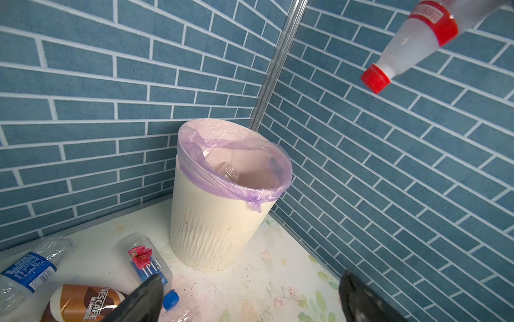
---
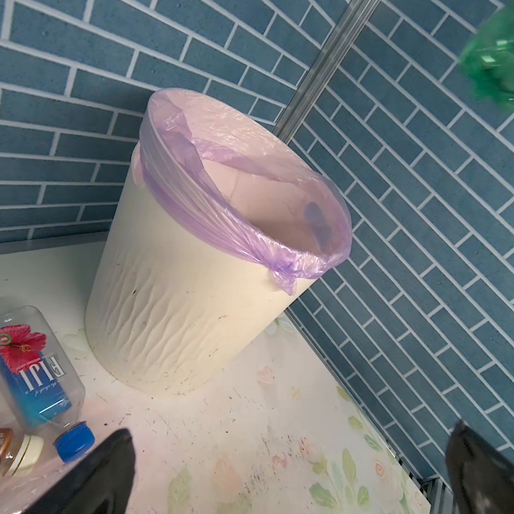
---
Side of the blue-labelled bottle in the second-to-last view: left.
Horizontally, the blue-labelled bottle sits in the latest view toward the left.
